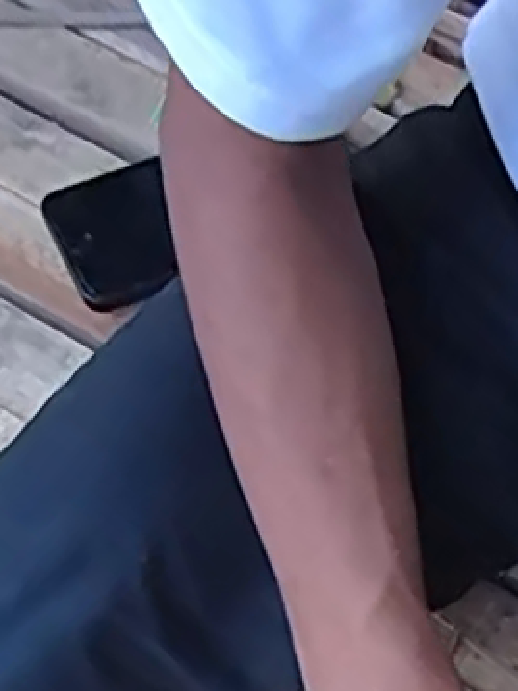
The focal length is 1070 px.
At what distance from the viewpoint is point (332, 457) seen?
1.217 ft

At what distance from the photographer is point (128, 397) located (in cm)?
44.4

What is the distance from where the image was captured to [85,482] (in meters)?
0.428

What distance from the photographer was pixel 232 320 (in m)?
0.383

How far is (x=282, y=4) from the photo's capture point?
0.320 metres

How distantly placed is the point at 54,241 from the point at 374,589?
305 millimetres

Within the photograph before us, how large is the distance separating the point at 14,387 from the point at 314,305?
0.701 ft

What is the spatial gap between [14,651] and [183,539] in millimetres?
75

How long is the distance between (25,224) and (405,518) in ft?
1.025

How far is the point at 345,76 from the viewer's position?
0.332 m

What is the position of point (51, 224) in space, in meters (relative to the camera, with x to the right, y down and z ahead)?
(-0.111, -0.064, 0.582)

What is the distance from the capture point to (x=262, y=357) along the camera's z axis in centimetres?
37.8

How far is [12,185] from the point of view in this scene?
613mm

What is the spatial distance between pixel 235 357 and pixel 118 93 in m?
0.322

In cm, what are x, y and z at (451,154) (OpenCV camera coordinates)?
(8.2, -8.1, 46.4)

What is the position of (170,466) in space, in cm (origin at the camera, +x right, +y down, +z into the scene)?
(-3.5, 4.8, 42.0)

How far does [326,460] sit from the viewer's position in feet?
1.213
